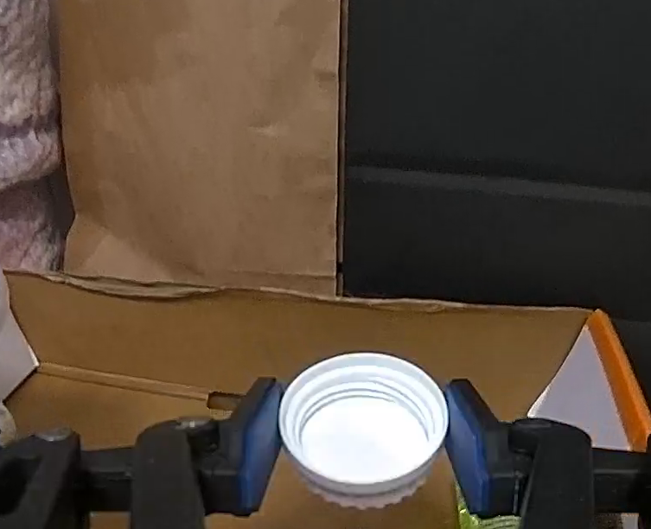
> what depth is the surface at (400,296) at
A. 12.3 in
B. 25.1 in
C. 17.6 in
A
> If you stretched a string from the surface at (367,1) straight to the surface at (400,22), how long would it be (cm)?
1.8 cm
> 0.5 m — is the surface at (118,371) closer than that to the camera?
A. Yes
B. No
A
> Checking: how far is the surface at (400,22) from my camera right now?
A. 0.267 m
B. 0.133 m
A
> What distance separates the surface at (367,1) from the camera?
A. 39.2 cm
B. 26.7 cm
B
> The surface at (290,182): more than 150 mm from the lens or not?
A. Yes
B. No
A
